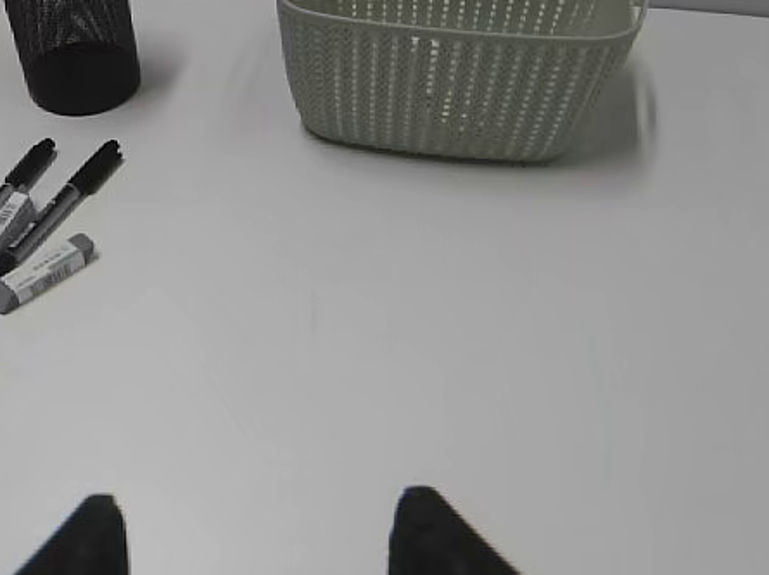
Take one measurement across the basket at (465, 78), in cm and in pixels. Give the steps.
Real size ≈ 17.1 cm
Edges: (289, 81), (607, 81)
Apparent size = 607 - 289 = 318 px
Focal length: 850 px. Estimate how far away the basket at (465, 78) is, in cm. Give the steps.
Distance = focal length * real size / apparent size = 850 * 17.1 / 318 = 45.7 cm
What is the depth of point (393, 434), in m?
0.385
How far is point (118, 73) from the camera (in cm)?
53.4
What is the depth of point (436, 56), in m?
0.442
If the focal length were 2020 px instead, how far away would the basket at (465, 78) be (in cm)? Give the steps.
Distance = focal length * real size / apparent size = 2020 * 17.1 / 318 = 108.6 cm
